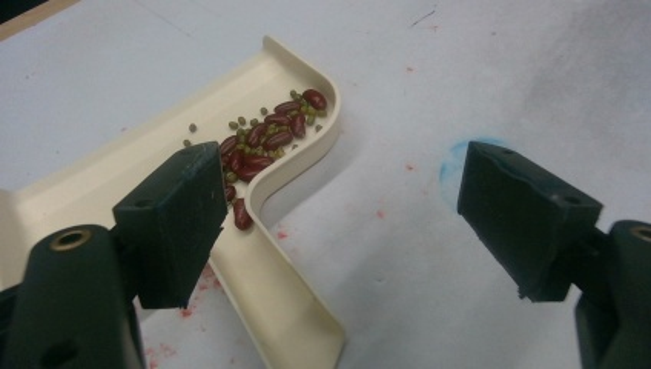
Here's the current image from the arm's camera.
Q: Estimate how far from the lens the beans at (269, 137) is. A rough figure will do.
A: Somewhere near 18 centimetres.
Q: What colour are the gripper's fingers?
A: Black
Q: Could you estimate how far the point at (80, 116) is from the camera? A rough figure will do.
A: Approximately 22 centimetres.
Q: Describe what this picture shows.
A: A gripper is held over a pale, marked surface beside a cream scoop-like tray holding dark red beans and small green ones.
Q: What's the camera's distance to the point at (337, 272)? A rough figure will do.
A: Roughly 14 centimetres from the viewpoint.
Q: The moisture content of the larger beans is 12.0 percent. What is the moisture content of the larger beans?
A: The moisture content of the larger beans is 12.0 percent.
